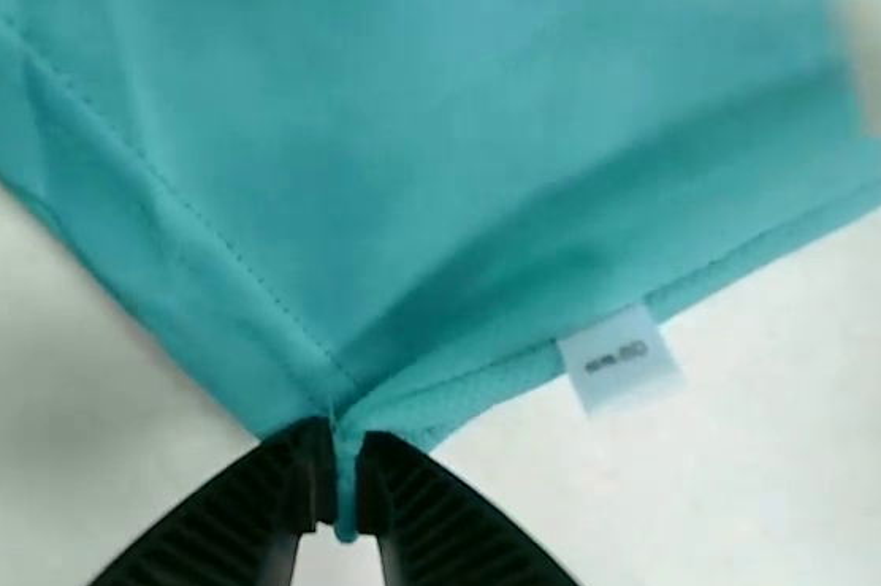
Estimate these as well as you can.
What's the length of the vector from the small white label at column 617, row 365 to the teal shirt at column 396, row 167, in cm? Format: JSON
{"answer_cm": 5.7}

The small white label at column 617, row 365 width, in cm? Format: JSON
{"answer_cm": 1.9}

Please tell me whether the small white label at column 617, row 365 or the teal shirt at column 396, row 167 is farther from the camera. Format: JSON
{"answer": "small white label"}

